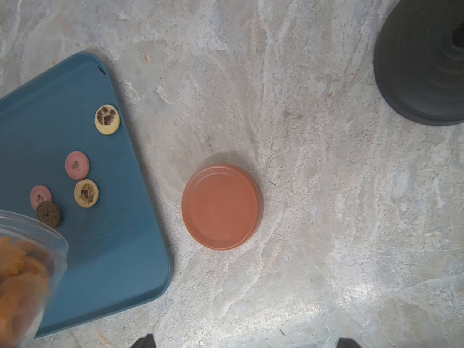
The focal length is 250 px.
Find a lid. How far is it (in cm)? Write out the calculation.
Location: (222, 200)
Opposite edges: (181, 207), (262, 207)
Span in the image = 262 − 181 = 81 px
True span ≈ 8.4 cm
Distance = focal length × true span ÷ span in the image = 250 × 8.4 ÷ 81 = 25.9 cm
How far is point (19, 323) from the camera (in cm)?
19.1
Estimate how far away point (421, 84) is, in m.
0.210
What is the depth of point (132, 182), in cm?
28.3
